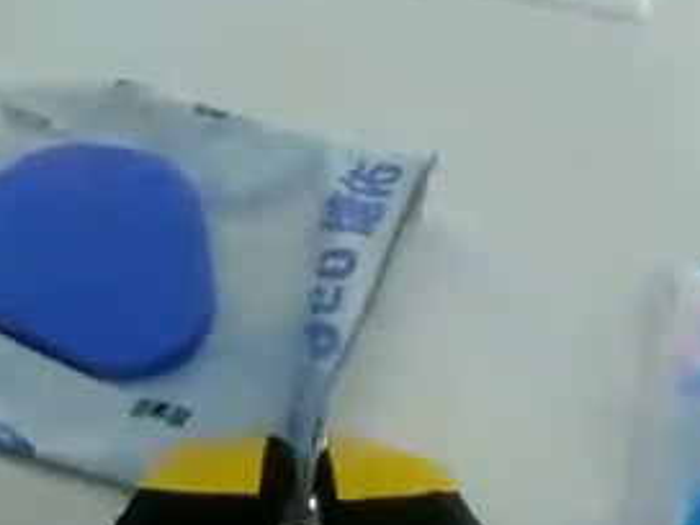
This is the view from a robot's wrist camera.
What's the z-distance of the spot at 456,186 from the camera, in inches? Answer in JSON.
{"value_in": 6.8}
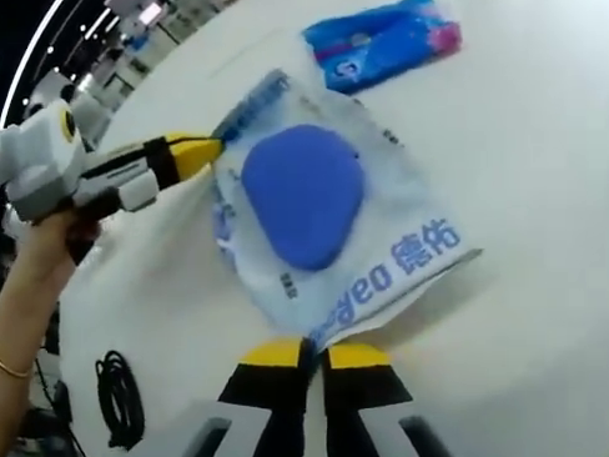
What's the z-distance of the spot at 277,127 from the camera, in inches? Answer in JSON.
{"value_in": 7.6}
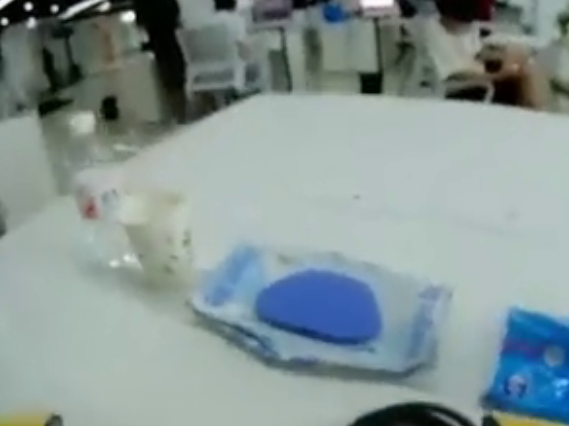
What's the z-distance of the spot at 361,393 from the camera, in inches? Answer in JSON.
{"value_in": 10.6}
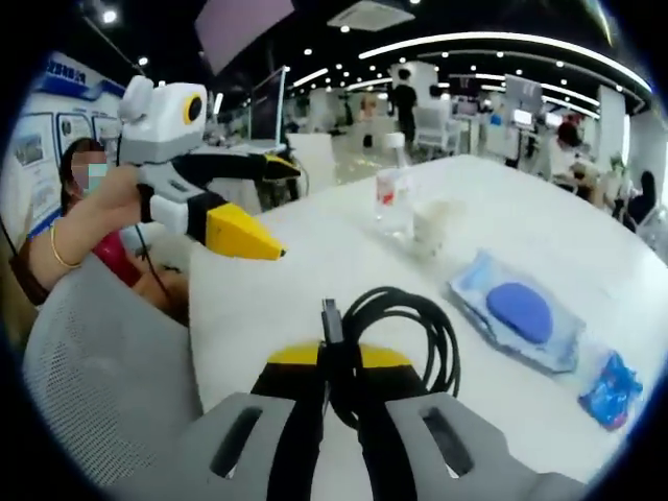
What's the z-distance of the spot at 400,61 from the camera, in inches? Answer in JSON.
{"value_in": 130.5}
